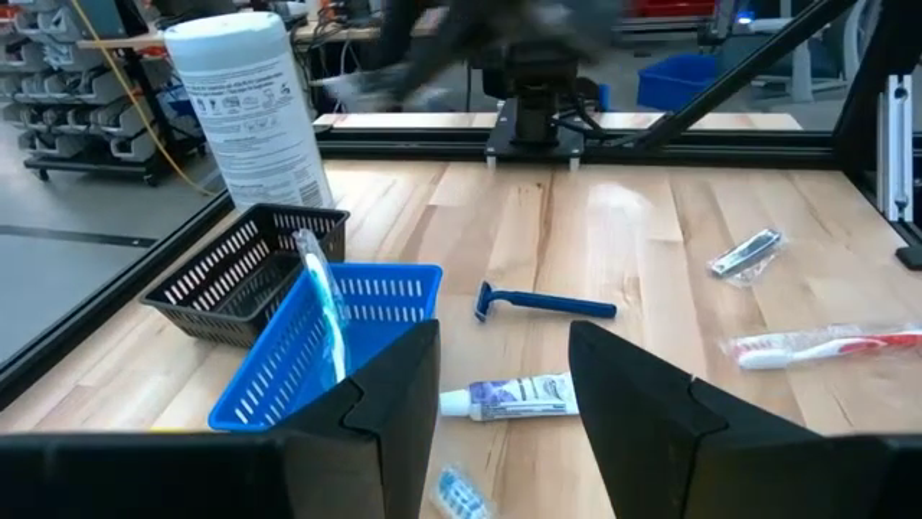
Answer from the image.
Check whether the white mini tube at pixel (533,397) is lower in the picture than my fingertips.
Yes.
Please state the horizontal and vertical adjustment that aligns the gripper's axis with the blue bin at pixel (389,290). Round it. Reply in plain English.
To line the gripper up with the blue bin at pixel (389,290) in its own frame, it should move 3 in left and 4 in down.
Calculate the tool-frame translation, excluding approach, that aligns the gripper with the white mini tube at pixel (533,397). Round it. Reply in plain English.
It's 1 in right and 5 in down in the gripper's frame.
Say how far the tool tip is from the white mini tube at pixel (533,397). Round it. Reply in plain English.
That's about 8 in.
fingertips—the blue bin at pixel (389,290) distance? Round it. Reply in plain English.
Close to 11 in.
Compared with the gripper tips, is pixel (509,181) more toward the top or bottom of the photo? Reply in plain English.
Pixel (509,181) is nearer the top of the photo than the gripper tips.
